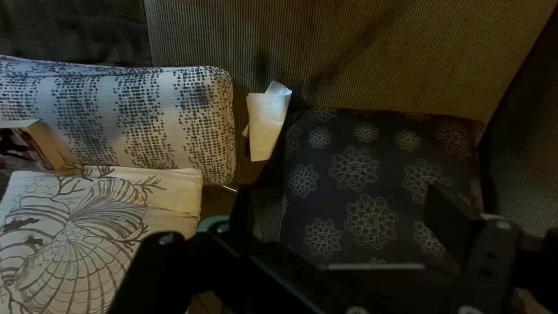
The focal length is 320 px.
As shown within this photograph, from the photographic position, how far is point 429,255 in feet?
1.981

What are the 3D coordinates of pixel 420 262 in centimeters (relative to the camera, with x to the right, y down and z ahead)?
(26.0, 19.3, 60.0)

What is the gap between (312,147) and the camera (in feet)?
2.340

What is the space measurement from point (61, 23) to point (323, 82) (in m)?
0.593

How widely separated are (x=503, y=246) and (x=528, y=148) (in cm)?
75.1

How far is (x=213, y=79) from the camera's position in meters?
0.622

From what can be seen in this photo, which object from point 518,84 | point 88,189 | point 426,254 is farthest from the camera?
point 518,84

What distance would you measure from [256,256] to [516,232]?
0.093 m

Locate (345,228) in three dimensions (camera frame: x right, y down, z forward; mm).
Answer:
(124, 133, 624)

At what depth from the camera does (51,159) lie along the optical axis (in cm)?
65.4

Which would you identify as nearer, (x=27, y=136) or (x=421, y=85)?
(x=27, y=136)

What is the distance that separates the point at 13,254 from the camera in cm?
55.0

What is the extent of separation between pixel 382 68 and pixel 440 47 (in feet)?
0.378

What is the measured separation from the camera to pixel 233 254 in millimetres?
99

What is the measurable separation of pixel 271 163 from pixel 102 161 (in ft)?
1.272

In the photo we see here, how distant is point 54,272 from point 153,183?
225 mm

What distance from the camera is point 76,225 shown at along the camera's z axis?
59.1 centimetres

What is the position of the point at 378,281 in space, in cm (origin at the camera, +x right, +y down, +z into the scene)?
(2.7, 3.4, 9.1)

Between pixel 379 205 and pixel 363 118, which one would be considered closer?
pixel 379 205

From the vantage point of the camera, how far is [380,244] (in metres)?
0.608

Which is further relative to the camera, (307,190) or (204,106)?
(307,190)

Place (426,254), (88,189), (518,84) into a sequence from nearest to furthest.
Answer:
(426,254), (88,189), (518,84)

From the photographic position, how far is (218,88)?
626mm
